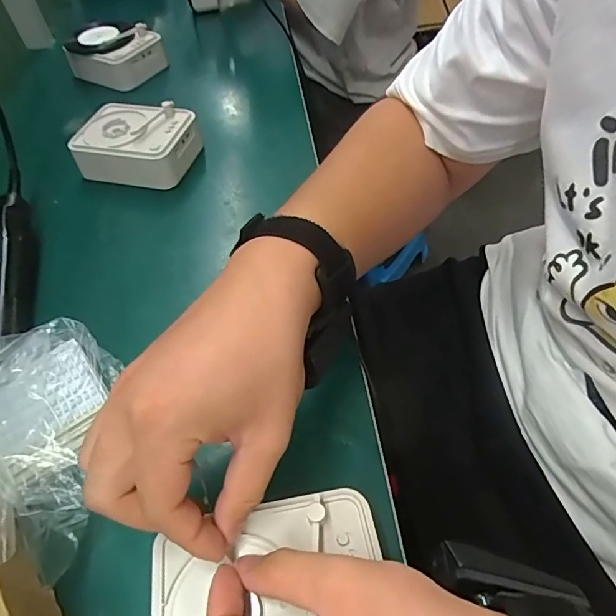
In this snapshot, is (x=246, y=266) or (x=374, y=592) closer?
(x=374, y=592)

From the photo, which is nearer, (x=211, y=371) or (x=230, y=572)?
(x=211, y=371)

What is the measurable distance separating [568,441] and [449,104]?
0.246 meters

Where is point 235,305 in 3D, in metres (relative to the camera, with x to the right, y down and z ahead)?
(-0.038, -0.001, 0.244)

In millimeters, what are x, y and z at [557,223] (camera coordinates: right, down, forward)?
(156, -53, 302)

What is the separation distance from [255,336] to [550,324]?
25.1 centimetres

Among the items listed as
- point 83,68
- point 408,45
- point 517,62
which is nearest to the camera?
point 517,62

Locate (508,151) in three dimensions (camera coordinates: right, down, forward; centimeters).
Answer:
(15.0, -11.8, 36.3)

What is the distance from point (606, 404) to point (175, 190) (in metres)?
0.452

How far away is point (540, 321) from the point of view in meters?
0.383

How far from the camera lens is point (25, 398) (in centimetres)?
35.4

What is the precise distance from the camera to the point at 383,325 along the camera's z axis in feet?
1.657

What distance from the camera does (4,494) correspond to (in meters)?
0.252

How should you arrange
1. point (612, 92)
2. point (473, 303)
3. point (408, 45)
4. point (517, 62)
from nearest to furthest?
point (612, 92) < point (517, 62) < point (473, 303) < point (408, 45)

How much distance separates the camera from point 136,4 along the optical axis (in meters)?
1.053

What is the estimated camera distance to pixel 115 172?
52.9 centimetres

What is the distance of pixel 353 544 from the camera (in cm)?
26.3

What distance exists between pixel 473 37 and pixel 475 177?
0.422ft

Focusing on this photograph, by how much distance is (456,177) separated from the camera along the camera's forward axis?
401mm

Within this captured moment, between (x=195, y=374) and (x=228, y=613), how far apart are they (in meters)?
0.119

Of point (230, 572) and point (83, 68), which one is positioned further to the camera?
point (83, 68)

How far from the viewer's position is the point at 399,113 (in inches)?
14.62

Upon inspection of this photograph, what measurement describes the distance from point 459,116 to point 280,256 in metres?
0.171
